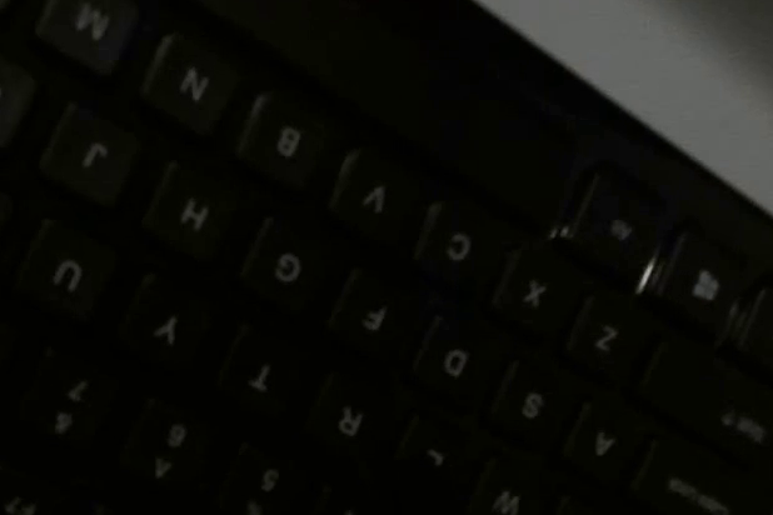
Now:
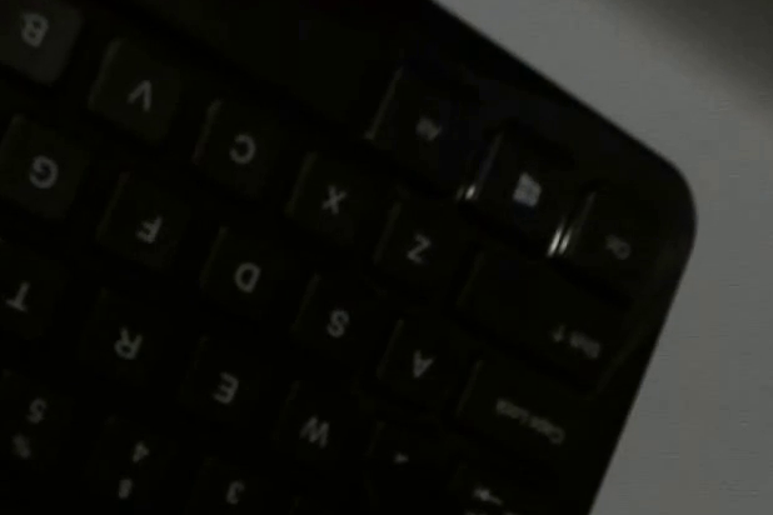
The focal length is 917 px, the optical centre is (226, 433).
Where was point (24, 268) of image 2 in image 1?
[266, 352]
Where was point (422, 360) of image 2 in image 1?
[604, 440]
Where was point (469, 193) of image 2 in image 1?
[656, 288]
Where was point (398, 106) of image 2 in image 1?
[594, 208]
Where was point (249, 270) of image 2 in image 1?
[457, 356]
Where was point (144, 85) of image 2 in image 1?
[377, 190]
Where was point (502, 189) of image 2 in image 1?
[683, 285]
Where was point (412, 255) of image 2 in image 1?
[600, 344]
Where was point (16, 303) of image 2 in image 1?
[257, 383]
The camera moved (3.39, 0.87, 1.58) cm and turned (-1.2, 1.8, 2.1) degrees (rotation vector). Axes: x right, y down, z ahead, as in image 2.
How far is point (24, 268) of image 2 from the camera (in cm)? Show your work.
Same point in image 1: (266, 352)
Lens distortion: small
With the camera's turn undone = (266, 352) rotated by (1.2, -1.8, -2.1) degrees = (234, 332)
Parallax in x = 234 - 24 = 210 px
Pixels from centre = 234 - 226 = 8 px
Depth = (focal length * move right - pixels from centre * move ahead) / parallax = (917 * 3.39 - 8 * 1.58) / 210 = (3108.63 - 12.64) / 210 = 3095.99 / 210 = 14.7 cm
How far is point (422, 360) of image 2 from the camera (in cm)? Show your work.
Same point in image 1: (604, 440)
Lens distortion: small
With the camera's turn undone = (604, 440) rotated by (1.2, -1.8, -2.1) degrees = (570, 408)
Parallax in x = 570 - 422 = 148 px
Pixels from centre = 570 - 226 = 344 px
Depth = (focal length * move right - pixels from centre * move ahead) / parallax = (917 * 3.39 - 344 * 1.58) / 148 = (3108.63 - 543.52) / 148 = 2565.11 / 148 = 17.3 cm
